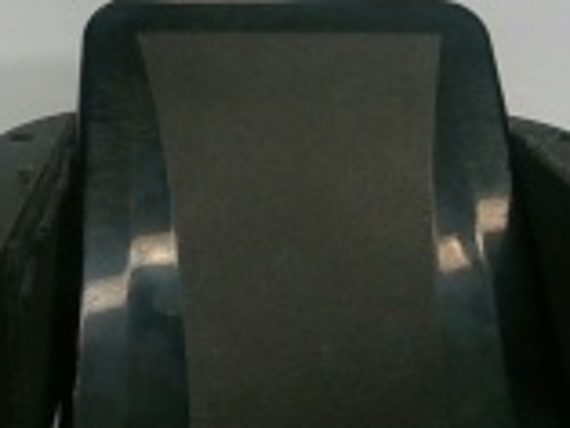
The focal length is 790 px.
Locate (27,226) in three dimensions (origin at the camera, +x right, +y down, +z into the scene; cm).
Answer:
(-2.4, 0.1, 7.2)

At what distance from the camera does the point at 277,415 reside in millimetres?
74

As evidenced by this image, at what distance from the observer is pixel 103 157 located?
8.4 centimetres

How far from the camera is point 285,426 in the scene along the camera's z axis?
0.07 metres

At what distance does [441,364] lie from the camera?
7.9cm

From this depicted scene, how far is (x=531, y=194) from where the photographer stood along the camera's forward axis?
90 mm

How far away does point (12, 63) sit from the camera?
0.15 meters

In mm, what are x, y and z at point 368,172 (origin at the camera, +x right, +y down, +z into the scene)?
(9, -5, 87)

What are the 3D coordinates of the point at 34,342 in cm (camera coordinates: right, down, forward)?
(-2.4, 1.2, 7.4)

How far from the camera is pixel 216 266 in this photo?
80 mm

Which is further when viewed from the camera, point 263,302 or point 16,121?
point 16,121

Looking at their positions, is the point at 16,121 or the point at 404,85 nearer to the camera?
the point at 404,85

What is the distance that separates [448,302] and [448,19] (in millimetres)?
36

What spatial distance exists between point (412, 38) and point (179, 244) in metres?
0.04

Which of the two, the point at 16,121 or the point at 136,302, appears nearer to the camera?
the point at 136,302

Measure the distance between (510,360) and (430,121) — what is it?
0.03 metres

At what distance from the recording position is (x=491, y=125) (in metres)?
0.09

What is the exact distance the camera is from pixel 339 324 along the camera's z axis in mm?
79

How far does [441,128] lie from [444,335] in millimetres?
24

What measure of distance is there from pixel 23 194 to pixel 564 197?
0.06 metres

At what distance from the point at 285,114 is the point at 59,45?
0.08 meters
